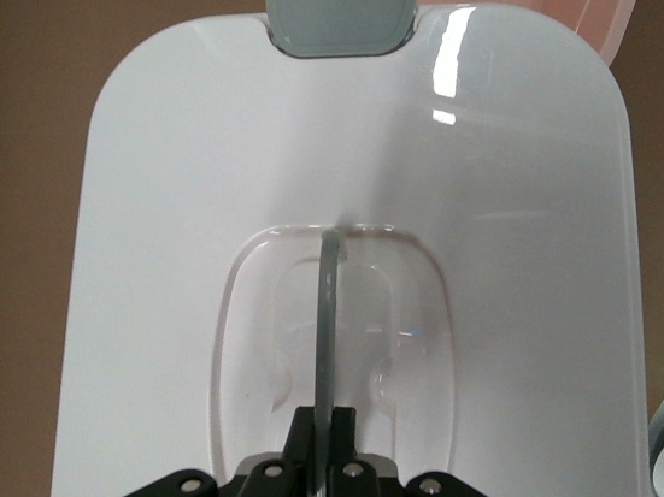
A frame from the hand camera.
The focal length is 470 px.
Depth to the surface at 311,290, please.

Approximately 18.4 centimetres.

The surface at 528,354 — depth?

16.4 centimetres, roughly.

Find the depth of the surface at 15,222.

The camera is 45.6 centimetres from the surface at 15,222.

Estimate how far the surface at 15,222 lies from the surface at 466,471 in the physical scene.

About 46.8 centimetres, straight-line.

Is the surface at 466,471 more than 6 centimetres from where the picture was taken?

yes

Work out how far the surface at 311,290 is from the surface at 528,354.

Close to 8.4 centimetres.

